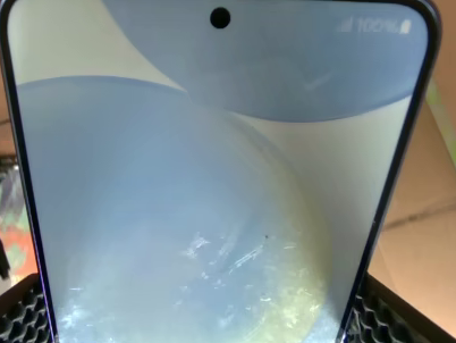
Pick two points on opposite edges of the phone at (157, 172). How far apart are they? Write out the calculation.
True size ≈ 7.3 cm
Endpoints: (22, 172), (397, 172)
Size in pixels = 397 - 22 = 375 px
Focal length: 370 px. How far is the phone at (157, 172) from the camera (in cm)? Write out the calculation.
Depth = focal length × true size / size in pixels = 370 × 7.3 / 375 = 7.2 cm
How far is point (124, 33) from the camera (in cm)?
6.2
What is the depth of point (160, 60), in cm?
6.3
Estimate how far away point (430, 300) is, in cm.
83.8
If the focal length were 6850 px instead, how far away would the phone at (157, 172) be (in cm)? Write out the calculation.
Depth = focal length × true size / size in pixels = 6850 × 7.3 / 375 = 133.3 cm
